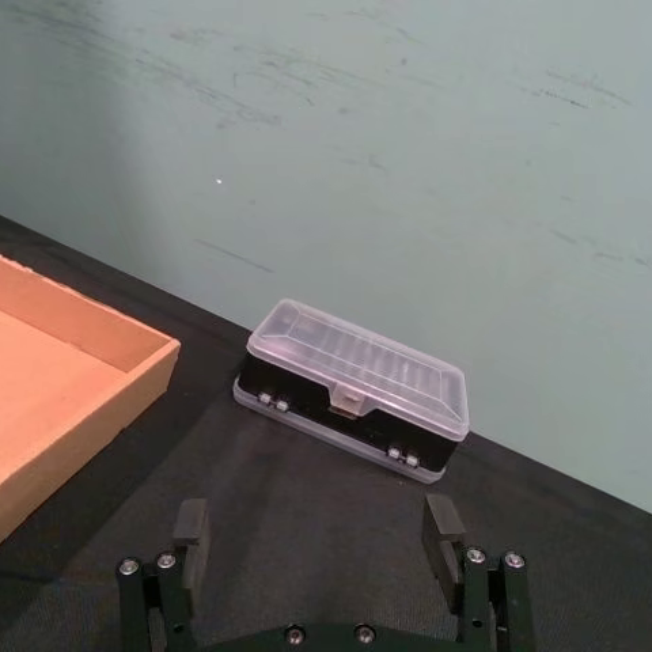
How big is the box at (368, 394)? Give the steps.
Real size ≈ 15.1 cm
Edge pixels: (247, 343), (464, 435)
Apparent size = √((464 - 247)² + (435 - 343)²) = 236 px
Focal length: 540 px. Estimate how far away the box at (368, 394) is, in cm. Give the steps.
Distance from the camera = focal length · real size / apparent size = 540 · 15.1 / 236 = 34.6 cm
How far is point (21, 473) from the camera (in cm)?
21.6
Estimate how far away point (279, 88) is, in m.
0.642
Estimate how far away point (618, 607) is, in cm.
31.9
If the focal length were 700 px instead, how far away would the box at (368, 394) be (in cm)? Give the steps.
Distance from the camera = focal length · real size / apparent size = 700 · 15.1 / 236 = 44.8 cm
